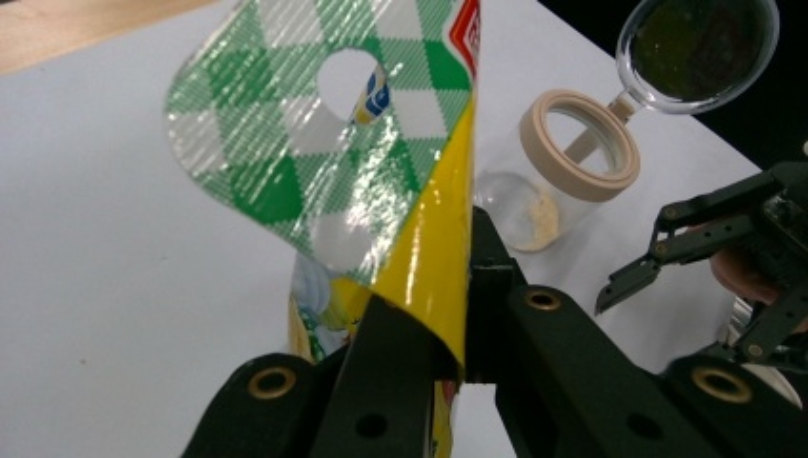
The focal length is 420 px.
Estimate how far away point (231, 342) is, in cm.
22.7
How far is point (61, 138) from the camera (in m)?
0.252
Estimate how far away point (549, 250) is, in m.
0.330
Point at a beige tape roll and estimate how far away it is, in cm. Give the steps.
Position in the image: (589, 186)
Edge pixels: (535, 102), (623, 190)
Apparent size = sqrt((623 - 535)^2 + (190 - 102)^2) = 124 px
Physical size ≈ 7.6 cm
Depth = focal length * physical size / apparent size = 420 * 7.6 / 124 = 25.7 cm
